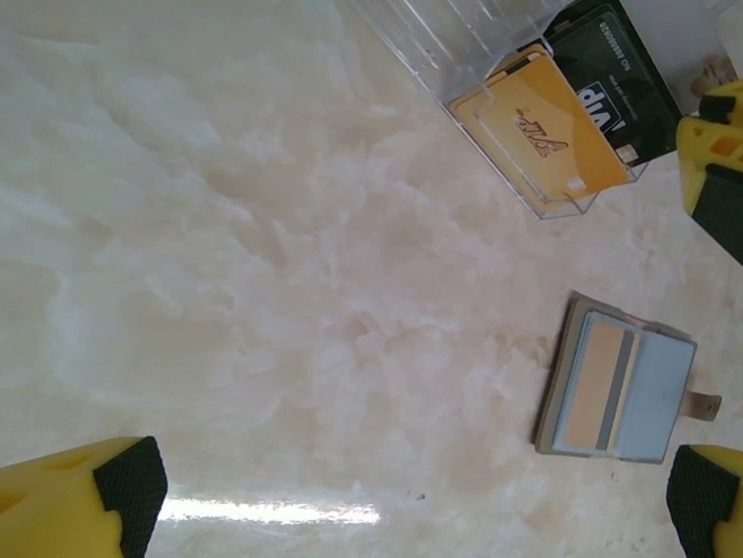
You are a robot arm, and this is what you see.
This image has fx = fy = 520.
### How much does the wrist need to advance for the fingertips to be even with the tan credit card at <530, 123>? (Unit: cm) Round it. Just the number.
20

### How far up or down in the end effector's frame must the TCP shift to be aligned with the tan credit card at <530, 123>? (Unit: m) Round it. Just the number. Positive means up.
0.03

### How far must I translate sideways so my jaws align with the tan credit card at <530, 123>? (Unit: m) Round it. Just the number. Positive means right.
0.06

